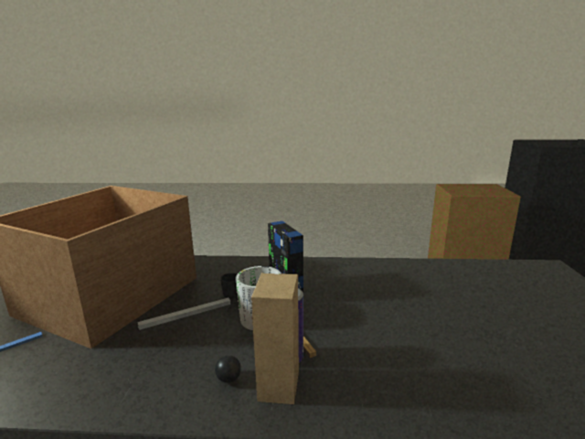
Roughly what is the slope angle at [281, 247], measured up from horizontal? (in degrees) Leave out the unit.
90
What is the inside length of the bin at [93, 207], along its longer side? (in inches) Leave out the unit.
12
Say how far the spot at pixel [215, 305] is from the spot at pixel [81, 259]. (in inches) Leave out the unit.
11
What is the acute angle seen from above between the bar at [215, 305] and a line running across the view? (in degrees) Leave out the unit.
28
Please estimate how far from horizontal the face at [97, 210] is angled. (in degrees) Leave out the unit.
90
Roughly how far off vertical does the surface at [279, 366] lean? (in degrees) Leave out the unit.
0
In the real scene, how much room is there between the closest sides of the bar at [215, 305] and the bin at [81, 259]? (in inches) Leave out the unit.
1
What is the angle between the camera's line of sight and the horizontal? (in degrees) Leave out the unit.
19
